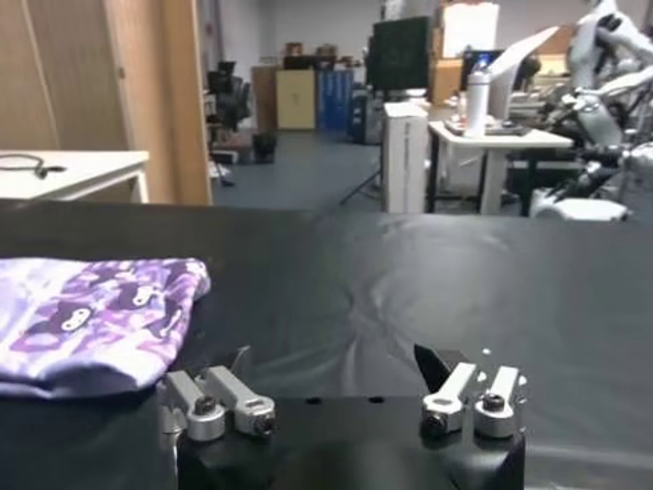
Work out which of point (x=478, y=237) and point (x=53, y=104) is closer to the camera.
point (x=478, y=237)
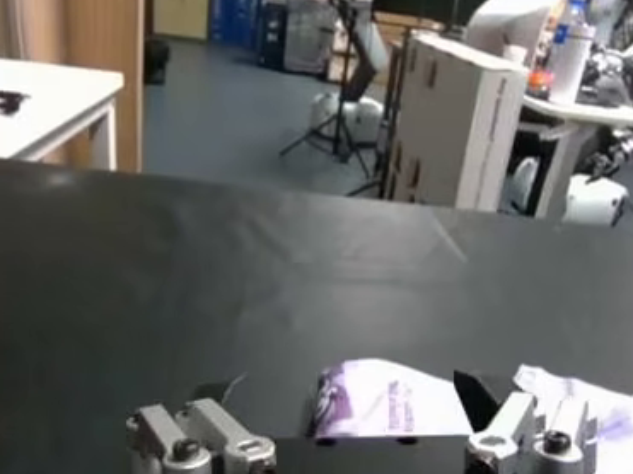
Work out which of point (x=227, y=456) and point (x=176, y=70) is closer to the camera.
point (x=227, y=456)
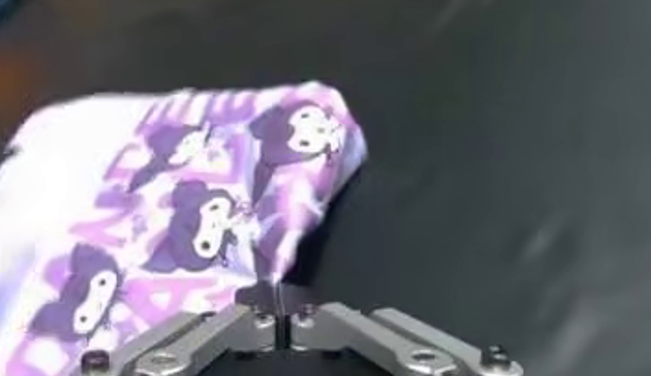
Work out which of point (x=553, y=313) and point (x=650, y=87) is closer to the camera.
point (x=553, y=313)
